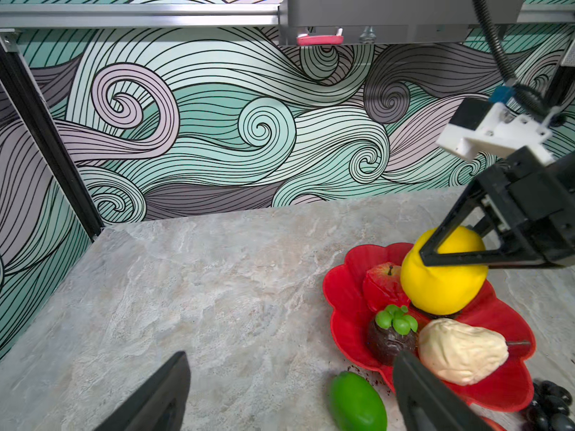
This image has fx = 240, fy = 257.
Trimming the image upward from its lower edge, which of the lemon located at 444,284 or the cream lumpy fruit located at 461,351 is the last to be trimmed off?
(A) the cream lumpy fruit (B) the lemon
B
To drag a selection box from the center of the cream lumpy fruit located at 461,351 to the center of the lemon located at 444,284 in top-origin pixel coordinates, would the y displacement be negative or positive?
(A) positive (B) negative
B
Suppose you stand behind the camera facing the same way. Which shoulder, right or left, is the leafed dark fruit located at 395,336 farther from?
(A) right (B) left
B
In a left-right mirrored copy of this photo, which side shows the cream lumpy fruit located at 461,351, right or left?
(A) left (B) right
A
